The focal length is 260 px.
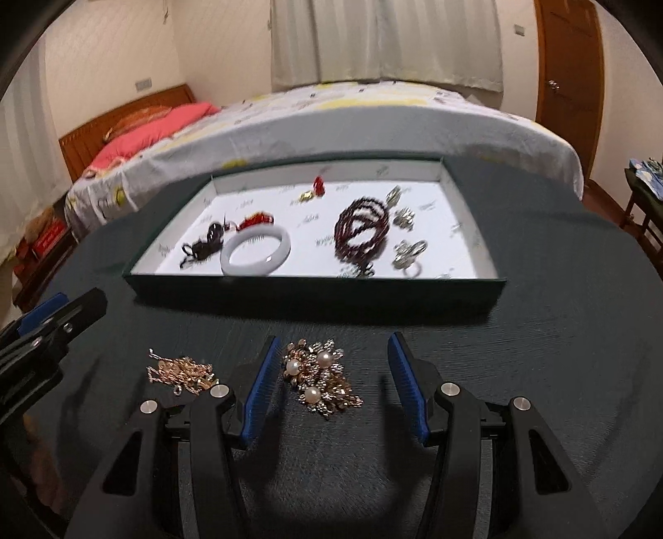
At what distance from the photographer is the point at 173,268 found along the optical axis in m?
0.233

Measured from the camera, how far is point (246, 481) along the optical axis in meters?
0.099

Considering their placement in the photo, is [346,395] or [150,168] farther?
[150,168]

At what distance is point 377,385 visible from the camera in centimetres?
13.5

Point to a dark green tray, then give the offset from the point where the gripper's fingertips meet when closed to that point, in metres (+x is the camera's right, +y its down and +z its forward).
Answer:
[315, 296], offset (-0.013, -0.026, 0.030)

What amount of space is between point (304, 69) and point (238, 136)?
4.698ft

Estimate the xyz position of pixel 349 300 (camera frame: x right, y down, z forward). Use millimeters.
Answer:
(9, 14, 157)

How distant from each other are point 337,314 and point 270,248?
0.101 m

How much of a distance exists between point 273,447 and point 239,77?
7.450 feet

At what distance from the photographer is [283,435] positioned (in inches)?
4.67

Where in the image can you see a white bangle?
[254, 251]

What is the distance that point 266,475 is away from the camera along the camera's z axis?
102mm

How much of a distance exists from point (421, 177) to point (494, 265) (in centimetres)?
18.4

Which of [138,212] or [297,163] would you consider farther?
[138,212]

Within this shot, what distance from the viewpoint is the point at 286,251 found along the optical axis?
21.7 cm

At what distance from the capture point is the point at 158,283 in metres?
0.180

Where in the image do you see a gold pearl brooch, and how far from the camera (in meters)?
(321, 379), 0.128 meters

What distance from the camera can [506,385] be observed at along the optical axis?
4.66 inches

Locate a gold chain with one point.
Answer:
(182, 370)

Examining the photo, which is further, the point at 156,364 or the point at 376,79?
the point at 376,79

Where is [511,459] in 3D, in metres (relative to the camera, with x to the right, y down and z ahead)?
(0.050, 0.051, 0.045)
